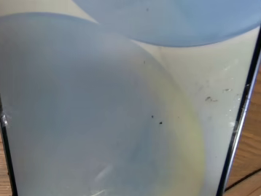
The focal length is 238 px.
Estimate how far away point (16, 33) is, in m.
0.07
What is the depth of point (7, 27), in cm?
6.5
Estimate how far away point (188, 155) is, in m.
0.08
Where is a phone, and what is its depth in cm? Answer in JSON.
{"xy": [109, 124], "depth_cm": 7.5}
